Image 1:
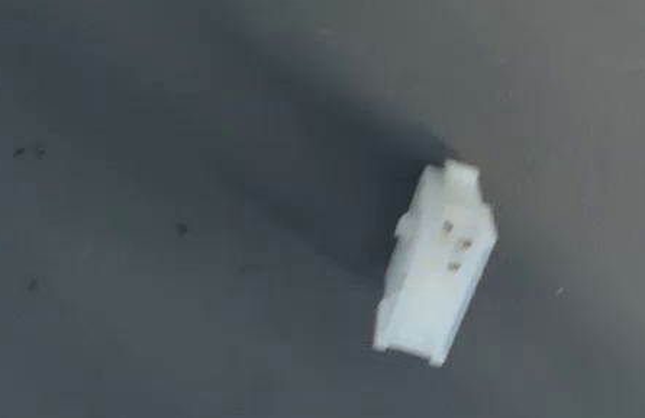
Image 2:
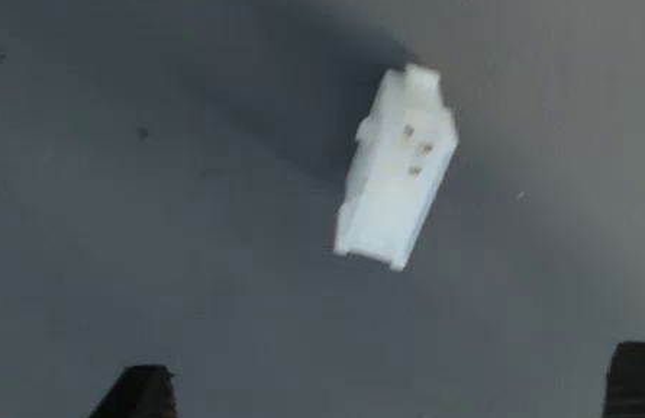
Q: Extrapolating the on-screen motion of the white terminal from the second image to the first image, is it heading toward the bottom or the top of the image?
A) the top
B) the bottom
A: B
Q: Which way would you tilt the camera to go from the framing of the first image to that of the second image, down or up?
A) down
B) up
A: A
